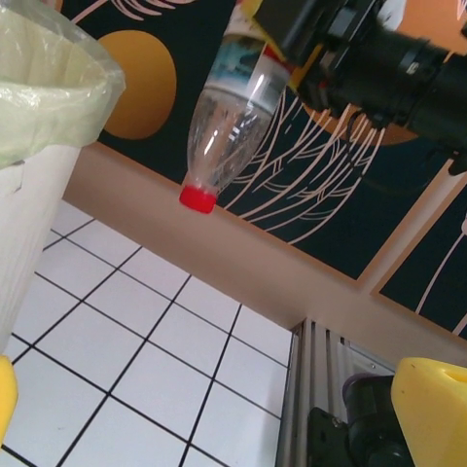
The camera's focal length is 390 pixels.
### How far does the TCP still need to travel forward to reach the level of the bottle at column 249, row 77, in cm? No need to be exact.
24 cm.

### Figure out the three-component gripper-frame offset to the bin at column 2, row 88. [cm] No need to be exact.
Left: 10 cm, then up: 5 cm, then forward: 13 cm.

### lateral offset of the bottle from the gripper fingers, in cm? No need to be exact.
Right: 3 cm.

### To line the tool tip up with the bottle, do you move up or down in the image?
Up.

